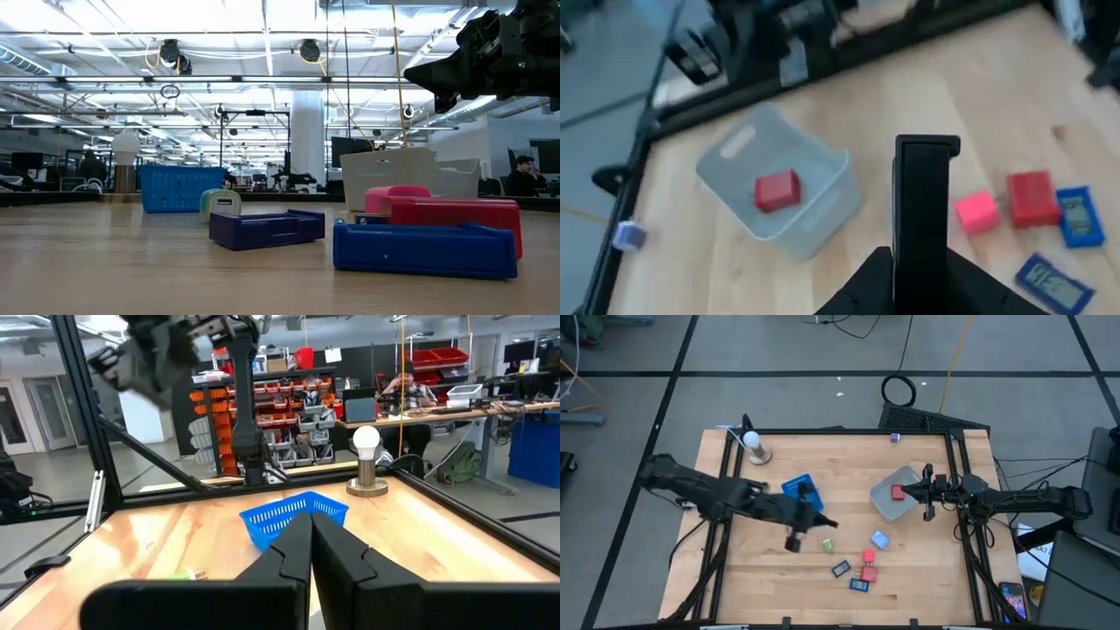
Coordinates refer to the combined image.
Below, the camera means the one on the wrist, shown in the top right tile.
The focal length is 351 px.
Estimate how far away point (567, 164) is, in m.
2.273
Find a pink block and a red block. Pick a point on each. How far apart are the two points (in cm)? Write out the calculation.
Pink block: pixel (974, 211), depth: about 36.8 cm
Red block: pixel (1031, 199), depth: about 36.2 cm
Gap across the image: about 5.8 cm
Depth gap = 36.8 - 36.2 = 0.6 cm
Straight-line distance = sqrt(gap across the image^2 + depth gap^2) = sqrt(5.8^2 + 0.6^2) = 5.8 cm
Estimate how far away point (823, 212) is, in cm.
39.9
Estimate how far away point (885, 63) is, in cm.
59.3
